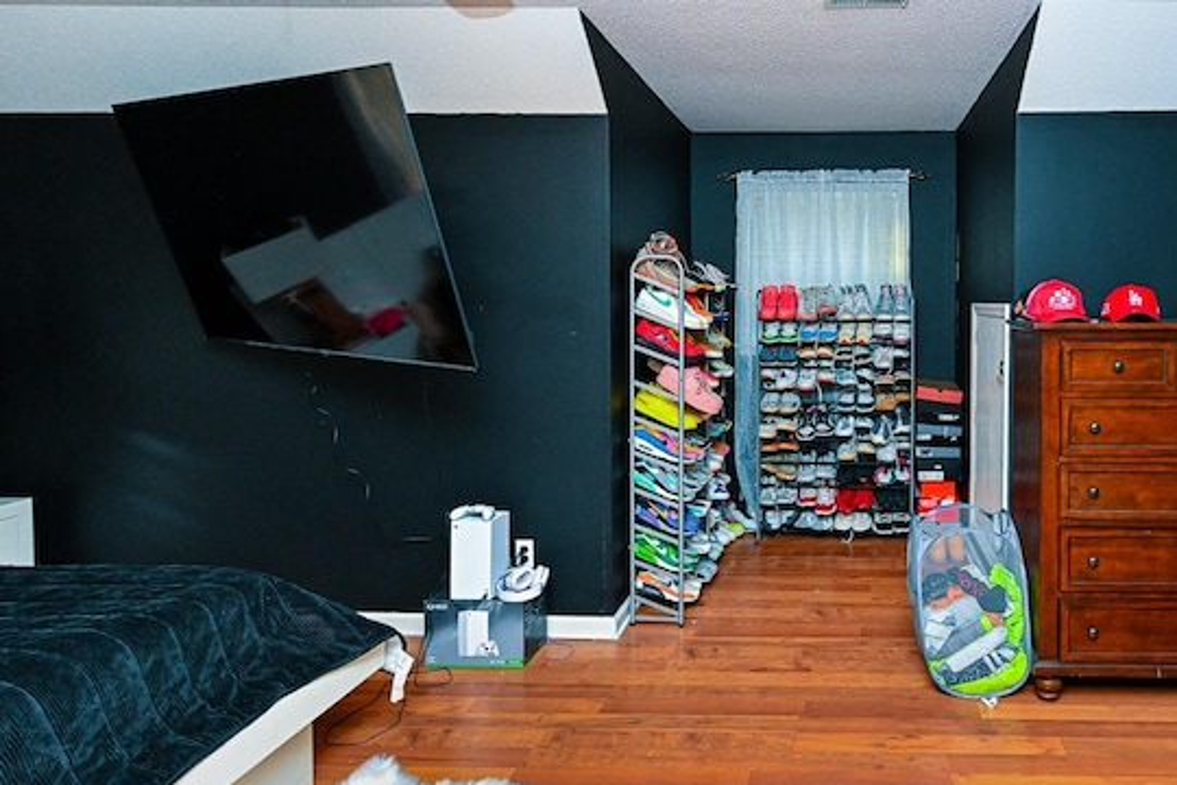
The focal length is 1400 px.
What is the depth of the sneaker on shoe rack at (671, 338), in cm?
566.0
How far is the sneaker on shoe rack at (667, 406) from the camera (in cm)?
571.9
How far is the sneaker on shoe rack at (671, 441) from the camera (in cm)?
572.3
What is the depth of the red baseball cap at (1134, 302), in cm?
458.6
